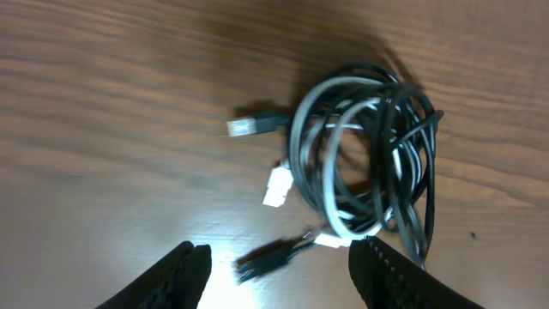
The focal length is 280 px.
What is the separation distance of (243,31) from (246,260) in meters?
0.154

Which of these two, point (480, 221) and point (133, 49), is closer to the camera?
point (133, 49)

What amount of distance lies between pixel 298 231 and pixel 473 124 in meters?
0.159

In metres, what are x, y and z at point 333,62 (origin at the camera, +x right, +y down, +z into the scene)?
(0.038, -0.062, 0.187)

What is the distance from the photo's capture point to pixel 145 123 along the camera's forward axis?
0.564ft

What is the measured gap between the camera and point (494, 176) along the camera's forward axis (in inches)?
8.86

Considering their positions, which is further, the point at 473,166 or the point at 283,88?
the point at 473,166

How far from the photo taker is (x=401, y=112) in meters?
0.173

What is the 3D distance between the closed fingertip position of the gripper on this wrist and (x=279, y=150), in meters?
0.101

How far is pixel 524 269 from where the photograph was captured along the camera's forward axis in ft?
0.810

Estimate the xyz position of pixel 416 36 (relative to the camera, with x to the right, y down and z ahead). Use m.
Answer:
(0.098, -0.083, 0.194)

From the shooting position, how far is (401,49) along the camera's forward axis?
0.194 metres

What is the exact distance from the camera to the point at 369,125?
0.578 ft

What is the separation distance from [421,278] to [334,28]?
163 mm

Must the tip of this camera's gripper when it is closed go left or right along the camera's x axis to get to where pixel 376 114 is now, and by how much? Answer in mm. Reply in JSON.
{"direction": "right", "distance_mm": 58}

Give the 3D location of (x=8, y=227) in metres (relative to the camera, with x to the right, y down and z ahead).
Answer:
(-0.163, 0.044, 0.167)

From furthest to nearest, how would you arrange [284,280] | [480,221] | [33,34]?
[480,221] → [284,280] → [33,34]

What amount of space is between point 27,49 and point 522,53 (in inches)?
13.10

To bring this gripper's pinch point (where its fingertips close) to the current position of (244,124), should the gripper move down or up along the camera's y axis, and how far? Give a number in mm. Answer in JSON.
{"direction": "up", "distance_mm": 54}

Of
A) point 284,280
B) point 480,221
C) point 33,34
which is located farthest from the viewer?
point 480,221

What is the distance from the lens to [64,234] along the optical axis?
17.4 cm

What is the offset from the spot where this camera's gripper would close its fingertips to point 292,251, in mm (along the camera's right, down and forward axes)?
(12, 36, 107)

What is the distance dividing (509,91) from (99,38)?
0.952 ft

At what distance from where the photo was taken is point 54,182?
16.8 cm

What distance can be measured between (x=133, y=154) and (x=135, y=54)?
0.198 feet

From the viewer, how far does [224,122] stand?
0.180m

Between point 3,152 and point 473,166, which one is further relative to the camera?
point 473,166
